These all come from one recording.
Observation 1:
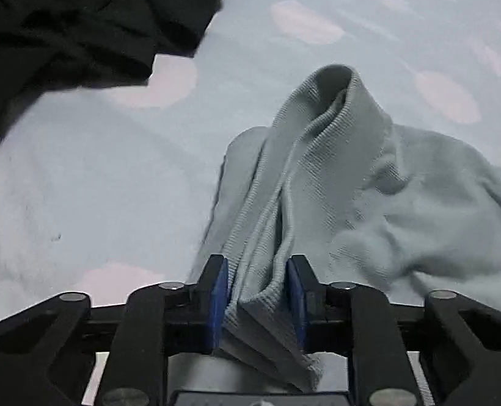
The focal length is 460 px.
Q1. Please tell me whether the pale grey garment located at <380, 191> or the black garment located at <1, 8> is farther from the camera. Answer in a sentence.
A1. The black garment sits farther back.

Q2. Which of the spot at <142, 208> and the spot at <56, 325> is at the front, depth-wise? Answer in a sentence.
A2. The spot at <56, 325> is the nearer one.

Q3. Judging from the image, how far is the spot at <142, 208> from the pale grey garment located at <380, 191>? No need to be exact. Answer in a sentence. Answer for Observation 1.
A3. It comes to 0.12 m.

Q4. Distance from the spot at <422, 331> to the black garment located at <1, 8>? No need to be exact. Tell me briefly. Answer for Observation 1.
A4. Somewhere around 0.32 m.

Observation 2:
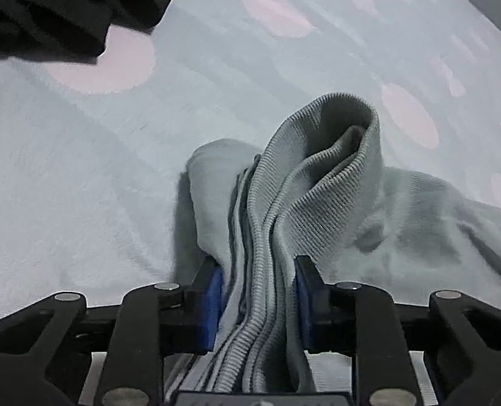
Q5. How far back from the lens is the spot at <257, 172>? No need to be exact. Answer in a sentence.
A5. The depth is 0.17 m.

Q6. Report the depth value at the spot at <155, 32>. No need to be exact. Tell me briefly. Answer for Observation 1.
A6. 0.31 m or so.

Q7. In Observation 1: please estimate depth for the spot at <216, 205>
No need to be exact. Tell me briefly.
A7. 0.24 m or so.

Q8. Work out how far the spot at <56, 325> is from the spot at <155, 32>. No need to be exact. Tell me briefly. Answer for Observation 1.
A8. About 0.28 m apart.

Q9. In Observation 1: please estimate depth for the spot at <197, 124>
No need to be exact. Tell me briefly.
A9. About 0.28 m from the camera.

